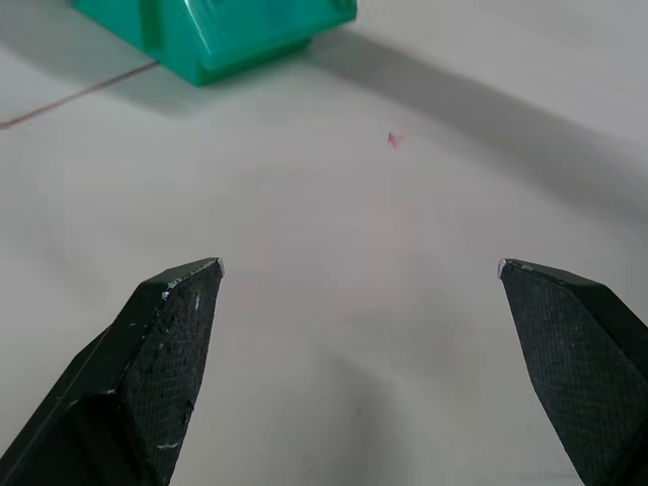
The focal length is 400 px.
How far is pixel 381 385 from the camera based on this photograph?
0.416 feet

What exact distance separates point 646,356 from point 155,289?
8.2 centimetres

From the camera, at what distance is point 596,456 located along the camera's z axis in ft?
0.216

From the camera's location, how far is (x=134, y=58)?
22.8cm

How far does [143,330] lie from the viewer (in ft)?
0.208

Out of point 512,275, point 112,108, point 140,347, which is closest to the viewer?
point 140,347

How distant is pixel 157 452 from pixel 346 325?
0.080 m

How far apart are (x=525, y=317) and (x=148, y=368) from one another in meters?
0.080

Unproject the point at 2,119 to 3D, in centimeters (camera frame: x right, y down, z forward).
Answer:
(-14.5, -5.6, 17.8)

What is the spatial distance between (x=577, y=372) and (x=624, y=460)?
0.016 m

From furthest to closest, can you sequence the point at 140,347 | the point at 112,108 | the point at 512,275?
the point at 112,108 > the point at 512,275 > the point at 140,347

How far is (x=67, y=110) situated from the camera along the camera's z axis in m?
0.191

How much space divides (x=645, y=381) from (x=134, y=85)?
0.239 meters

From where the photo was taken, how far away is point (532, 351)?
89 mm

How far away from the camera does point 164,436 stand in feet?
0.223

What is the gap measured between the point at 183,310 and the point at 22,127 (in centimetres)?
16.1

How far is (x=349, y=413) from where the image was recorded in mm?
120

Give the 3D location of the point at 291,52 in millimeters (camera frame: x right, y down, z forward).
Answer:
(-22, -127, 261)

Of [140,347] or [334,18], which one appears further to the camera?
[334,18]

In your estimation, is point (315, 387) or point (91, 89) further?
point (91, 89)

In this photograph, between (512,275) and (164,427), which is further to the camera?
(512,275)

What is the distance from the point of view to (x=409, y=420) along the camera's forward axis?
0.121 meters

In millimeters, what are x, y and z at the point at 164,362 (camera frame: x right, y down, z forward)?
(-28, 20, 68)
